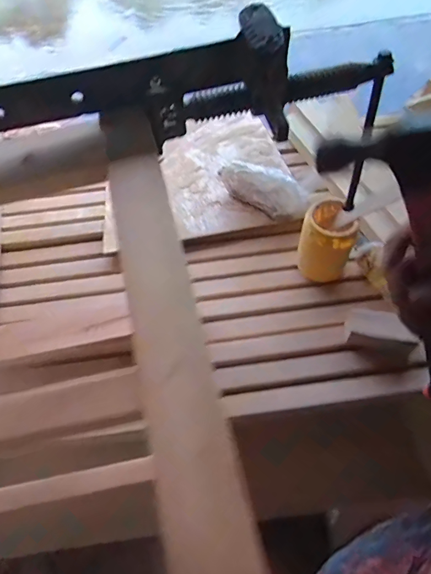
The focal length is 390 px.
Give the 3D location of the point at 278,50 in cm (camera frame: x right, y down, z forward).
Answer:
(5.7, -21.5, 35.6)

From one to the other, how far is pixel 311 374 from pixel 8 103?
0.560 metres

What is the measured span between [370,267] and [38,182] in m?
0.597

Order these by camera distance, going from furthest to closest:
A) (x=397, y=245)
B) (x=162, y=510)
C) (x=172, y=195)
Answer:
(x=172, y=195), (x=397, y=245), (x=162, y=510)

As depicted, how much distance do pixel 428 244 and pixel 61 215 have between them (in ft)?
2.709

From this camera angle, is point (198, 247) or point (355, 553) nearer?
point (355, 553)

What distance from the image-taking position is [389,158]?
0.847 ft

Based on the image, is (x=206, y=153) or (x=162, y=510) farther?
(x=206, y=153)

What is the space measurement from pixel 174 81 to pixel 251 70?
7.5cm

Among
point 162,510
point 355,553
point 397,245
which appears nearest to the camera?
point 162,510

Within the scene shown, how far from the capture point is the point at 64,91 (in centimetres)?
36.6

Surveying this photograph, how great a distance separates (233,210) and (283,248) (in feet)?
0.473

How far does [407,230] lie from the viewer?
29.5 centimetres

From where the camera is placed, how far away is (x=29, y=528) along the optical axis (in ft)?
2.599

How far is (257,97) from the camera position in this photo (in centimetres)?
40.6

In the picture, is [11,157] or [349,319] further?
[349,319]

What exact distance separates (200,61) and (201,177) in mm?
530

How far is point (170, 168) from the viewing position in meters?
0.931

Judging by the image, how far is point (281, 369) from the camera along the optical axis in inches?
25.94

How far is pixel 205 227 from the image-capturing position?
0.828 meters

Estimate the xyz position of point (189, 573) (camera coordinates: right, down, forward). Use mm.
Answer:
(-14, 155, 212)

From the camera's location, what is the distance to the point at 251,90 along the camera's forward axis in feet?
1.314

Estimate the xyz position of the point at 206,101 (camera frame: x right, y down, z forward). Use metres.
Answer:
(-0.009, -0.195, 0.411)
